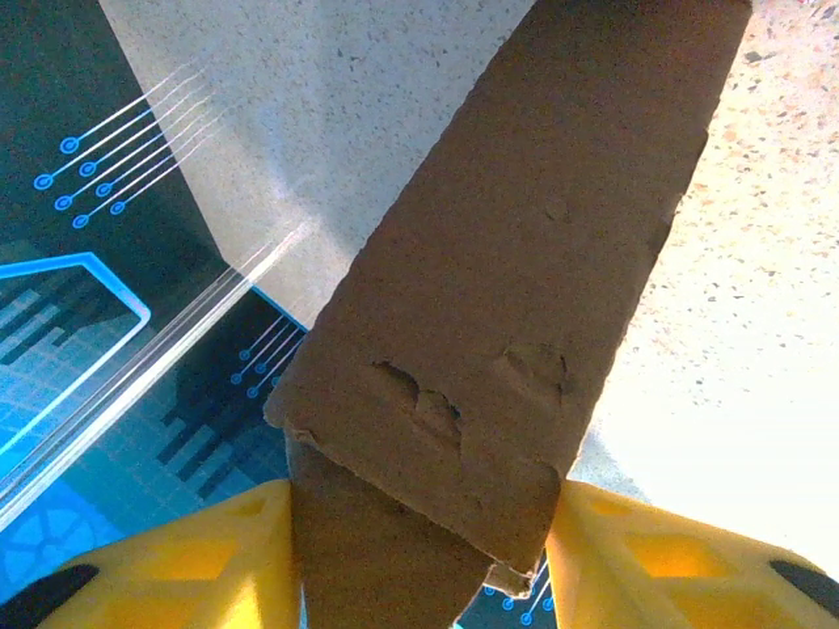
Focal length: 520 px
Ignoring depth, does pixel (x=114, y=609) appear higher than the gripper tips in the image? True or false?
False.

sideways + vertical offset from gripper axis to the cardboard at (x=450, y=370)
Right by 0.3 cm, then up by 2.6 cm.

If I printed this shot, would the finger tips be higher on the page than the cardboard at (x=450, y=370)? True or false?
False.

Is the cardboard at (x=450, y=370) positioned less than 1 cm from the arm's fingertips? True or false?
False.

